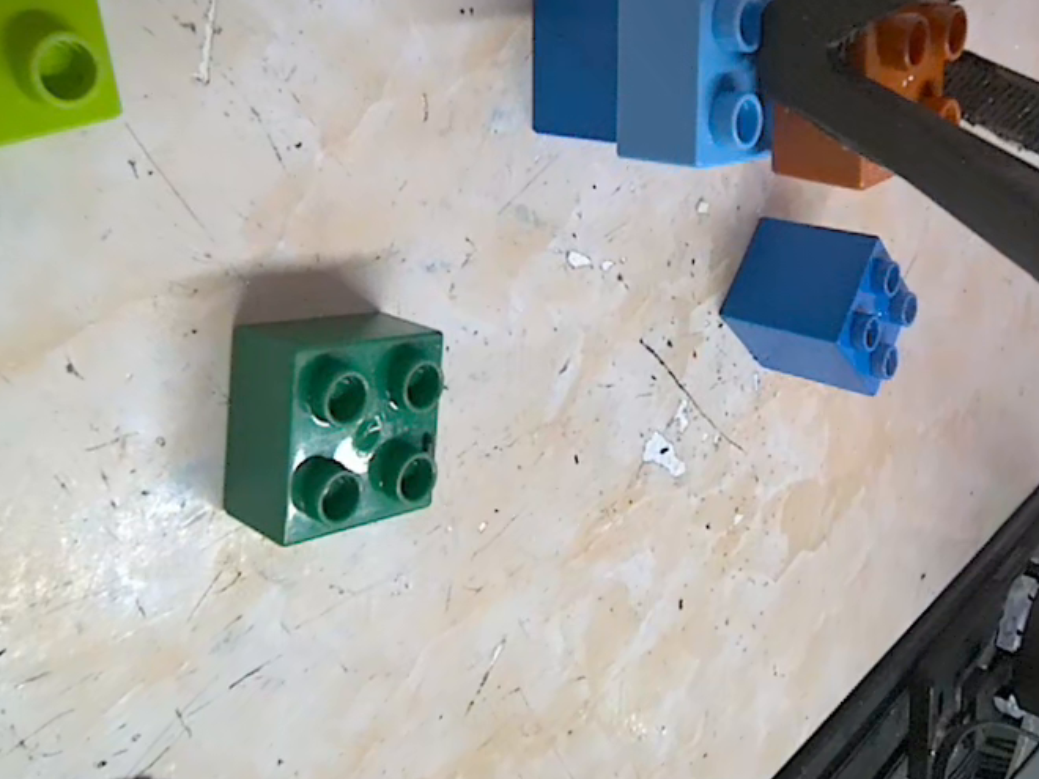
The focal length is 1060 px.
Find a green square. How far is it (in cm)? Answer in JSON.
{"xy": [331, 463], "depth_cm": 17.7}
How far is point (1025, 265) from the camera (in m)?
0.16
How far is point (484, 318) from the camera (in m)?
0.23
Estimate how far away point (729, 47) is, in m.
0.18
